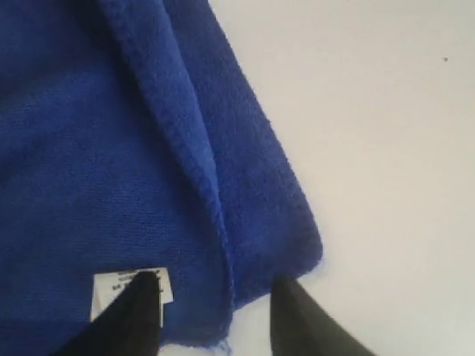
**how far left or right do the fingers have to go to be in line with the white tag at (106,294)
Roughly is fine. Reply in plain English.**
Best guess: 38 mm to the left.

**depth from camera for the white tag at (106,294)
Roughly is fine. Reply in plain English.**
Approximately 155 mm.

